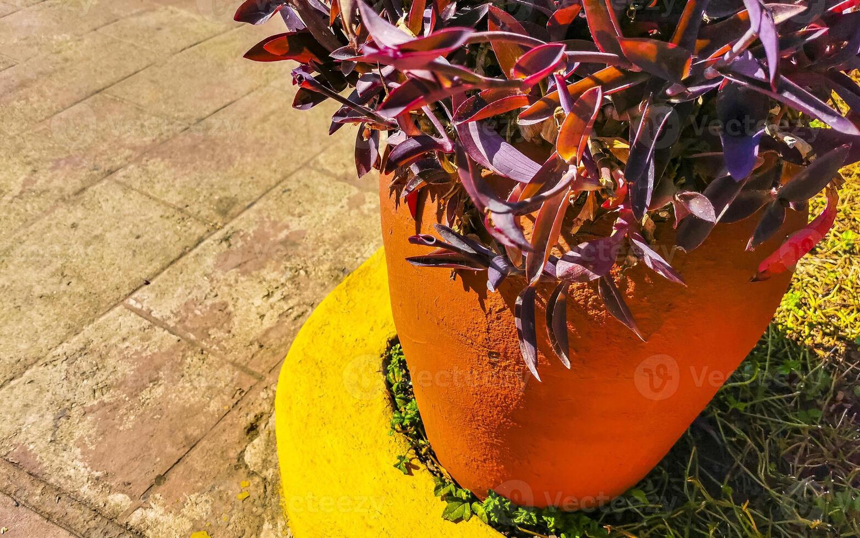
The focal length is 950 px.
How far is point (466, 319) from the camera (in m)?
1.054
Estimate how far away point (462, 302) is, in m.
1.046
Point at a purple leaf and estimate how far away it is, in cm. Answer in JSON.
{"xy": [579, 89], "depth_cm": 82.6}
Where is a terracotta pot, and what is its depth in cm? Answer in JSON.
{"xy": [600, 380], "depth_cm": 103.5}
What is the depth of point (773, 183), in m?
0.874
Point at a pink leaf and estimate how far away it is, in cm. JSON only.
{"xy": [800, 242], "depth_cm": 91.2}
